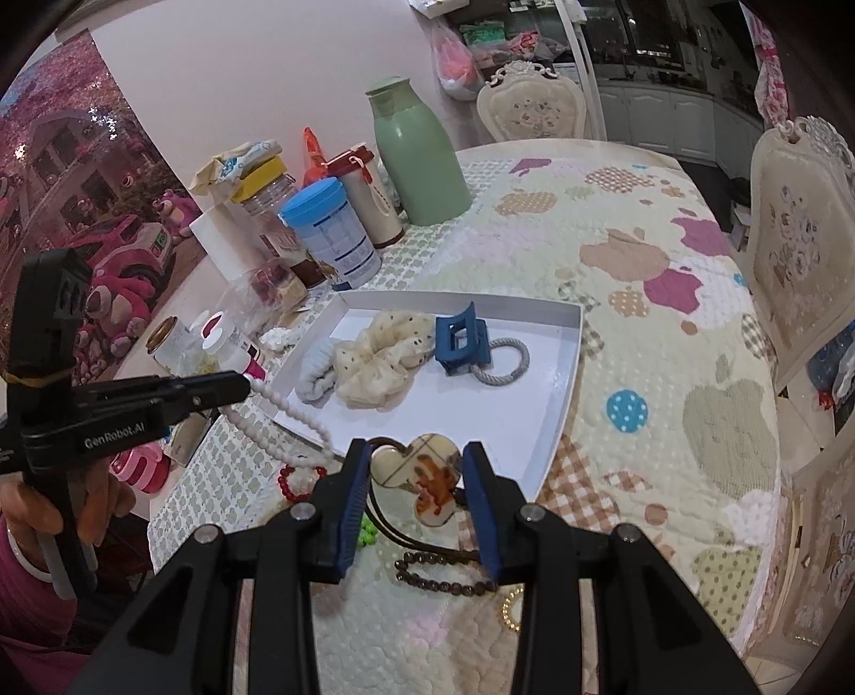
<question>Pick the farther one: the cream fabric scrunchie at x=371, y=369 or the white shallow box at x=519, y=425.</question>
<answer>The cream fabric scrunchie.</answer>
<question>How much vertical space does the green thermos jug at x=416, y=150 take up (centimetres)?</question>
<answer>26.1 cm.</answer>
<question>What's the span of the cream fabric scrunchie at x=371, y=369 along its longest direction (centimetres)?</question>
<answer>13.7 cm.</answer>
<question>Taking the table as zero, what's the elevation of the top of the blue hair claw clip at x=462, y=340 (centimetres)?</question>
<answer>4.2 cm.</answer>
